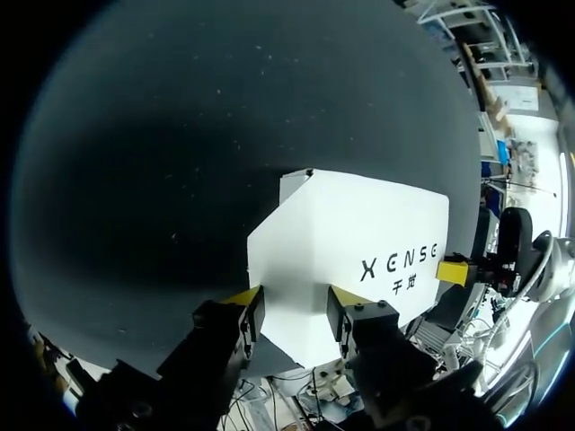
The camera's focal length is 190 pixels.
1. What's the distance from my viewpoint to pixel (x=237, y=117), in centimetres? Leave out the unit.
11.2
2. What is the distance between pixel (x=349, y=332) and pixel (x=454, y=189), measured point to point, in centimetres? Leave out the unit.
35.8
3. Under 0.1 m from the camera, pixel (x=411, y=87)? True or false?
False.
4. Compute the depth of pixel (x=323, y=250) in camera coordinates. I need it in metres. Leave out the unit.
0.110
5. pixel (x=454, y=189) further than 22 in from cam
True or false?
False.
